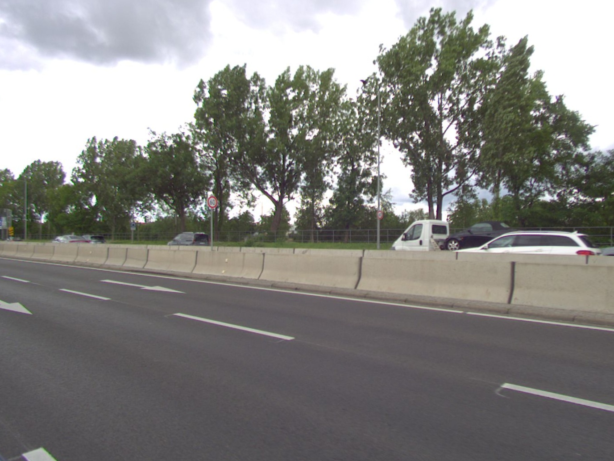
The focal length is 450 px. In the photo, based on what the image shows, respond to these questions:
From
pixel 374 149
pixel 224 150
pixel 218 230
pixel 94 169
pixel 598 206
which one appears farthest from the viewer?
pixel 94 169

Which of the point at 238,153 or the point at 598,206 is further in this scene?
the point at 238,153

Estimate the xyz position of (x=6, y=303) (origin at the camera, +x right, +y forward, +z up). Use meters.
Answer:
(-6.63, 10.29, -1.58)

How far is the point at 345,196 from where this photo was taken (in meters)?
41.1

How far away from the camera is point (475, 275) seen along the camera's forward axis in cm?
836

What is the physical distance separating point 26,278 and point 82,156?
6677 cm

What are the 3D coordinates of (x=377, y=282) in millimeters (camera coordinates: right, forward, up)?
(1589, 9928, -1131)

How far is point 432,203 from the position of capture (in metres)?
35.5

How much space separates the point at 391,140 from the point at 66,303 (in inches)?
1206

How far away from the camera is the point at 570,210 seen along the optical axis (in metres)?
31.9

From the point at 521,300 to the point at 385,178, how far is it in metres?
35.6

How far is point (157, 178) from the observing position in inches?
1781

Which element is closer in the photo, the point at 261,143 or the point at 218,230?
the point at 261,143

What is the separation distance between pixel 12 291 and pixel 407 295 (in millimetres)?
10612

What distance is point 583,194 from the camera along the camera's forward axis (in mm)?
35079

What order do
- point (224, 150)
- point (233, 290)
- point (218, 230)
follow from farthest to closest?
point (218, 230) > point (224, 150) > point (233, 290)

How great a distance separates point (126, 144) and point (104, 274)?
67459 mm

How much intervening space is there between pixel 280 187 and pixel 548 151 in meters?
28.6

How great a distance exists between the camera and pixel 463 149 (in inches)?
1352

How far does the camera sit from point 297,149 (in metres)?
44.7

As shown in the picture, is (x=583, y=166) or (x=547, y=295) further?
(x=583, y=166)

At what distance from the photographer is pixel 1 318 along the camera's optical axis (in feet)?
27.9

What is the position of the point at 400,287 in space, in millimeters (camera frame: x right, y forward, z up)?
(2005, 9423, -1192)
